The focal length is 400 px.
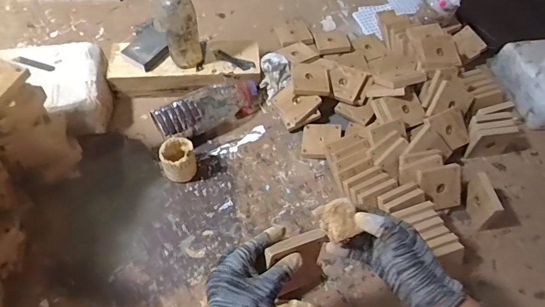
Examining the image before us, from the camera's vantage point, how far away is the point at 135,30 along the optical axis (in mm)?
1056

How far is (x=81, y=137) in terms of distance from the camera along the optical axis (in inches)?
33.77

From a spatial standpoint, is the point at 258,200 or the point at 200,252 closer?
the point at 200,252

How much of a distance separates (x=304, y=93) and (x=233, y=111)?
0.532 ft

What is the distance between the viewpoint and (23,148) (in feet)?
2.152

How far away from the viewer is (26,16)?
1053 mm

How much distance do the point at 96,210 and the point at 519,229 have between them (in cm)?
82.4

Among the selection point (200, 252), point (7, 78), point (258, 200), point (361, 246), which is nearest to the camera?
point (361, 246)

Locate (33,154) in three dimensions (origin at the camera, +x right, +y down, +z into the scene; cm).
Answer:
(-40.5, 0.2, 67.6)

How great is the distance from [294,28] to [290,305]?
2.383 feet

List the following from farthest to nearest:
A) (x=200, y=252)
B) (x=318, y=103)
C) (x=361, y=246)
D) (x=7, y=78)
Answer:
(x=318, y=103), (x=200, y=252), (x=7, y=78), (x=361, y=246)

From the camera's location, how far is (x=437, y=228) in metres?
0.687

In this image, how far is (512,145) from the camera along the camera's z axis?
35.20 inches

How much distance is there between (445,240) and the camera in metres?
0.684

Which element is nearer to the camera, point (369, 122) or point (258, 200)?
point (258, 200)

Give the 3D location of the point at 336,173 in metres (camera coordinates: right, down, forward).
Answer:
(0.125, 0.038, 0.773)

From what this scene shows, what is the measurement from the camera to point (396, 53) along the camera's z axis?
1.022 meters

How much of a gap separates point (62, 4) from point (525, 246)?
125.4 centimetres

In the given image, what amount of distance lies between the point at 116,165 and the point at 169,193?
0.453 feet

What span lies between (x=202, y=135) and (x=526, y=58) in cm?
76.0

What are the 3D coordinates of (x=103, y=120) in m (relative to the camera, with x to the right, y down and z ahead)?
(-0.360, -0.070, 0.848)

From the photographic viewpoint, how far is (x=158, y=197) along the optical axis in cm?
79.3

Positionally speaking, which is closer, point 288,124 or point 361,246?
point 361,246
